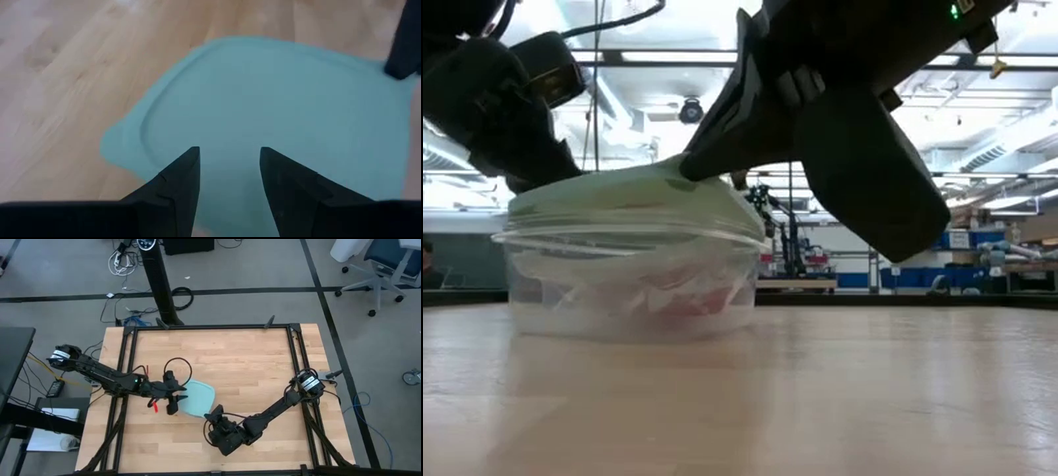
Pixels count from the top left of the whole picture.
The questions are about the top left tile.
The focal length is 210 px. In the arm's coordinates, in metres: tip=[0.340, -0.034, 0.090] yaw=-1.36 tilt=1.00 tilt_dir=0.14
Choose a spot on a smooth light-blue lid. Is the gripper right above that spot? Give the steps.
Smooth light-blue lid: pixel (276, 112)
Spot straight below the gripper: (213, 207)
Offset right in the picture ~ 0.072 m
Offset up in the picture ~ 0.103 m
Picture right, in the arm's axes = (cos(yaw), sin(yaw)) = (cos(-1.36), sin(-1.36)) = (0.209, -0.978)
Picture up, in the arm's axes = (-sin(yaw), cos(yaw)) = (0.978, 0.209)
Move = offset right * picture right + offset up * picture up = 0.072 * (0.209, -0.978) + 0.103 * (0.978, 0.209) = (0.116, -0.049) m
New position = tip + move = (0.340, -0.034) + (0.116, -0.049) = (0.456, -0.083) m
Distance to move = sqrt(0.116**2 + (-0.049)**2) = 0.126 m
Lined up (within 0.02 m)? 0.126 >= 0.02, so no
